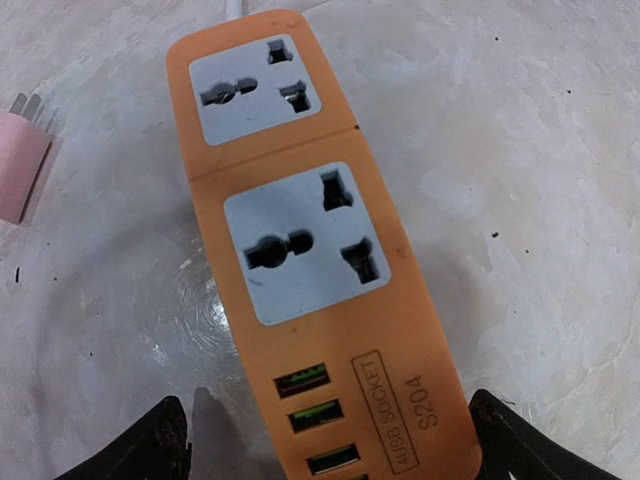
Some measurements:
### If the image gets a direction arrow showing which way the gripper must move to reach the pink charger, does it point right or left?
left

### To make the orange power strip bump the pink charger by a sideways shove, should the shove go leftward or rightward, as the camera sees it?
leftward

### With y measured upward from the image's bottom edge, is the y of the pink charger less than the y of the orange power strip?
no

### With a gradient filter shading the lower part of the frame, which of the pink charger or the orange power strip receives heavier shading?
the orange power strip

